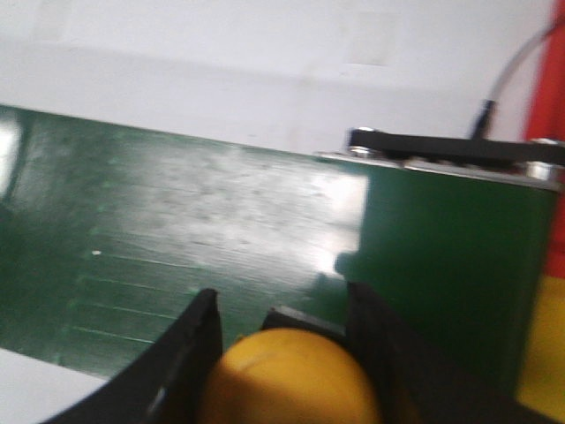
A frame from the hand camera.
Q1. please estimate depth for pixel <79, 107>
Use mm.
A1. From the lens, pixel <79, 107> is about 361 mm away.

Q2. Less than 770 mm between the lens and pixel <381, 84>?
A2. Yes

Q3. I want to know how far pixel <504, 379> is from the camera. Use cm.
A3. The camera is separated from pixel <504, 379> by 21.3 cm.

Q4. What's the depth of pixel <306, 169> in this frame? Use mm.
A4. Seen from the camera, pixel <306, 169> lies at a depth of 243 mm.

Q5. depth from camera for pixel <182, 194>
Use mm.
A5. The distance from the camera to pixel <182, 194> is 256 mm.

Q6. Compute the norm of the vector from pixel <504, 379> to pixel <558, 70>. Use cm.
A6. The vector from pixel <504, 379> to pixel <558, 70> has a length of 18.1 cm.

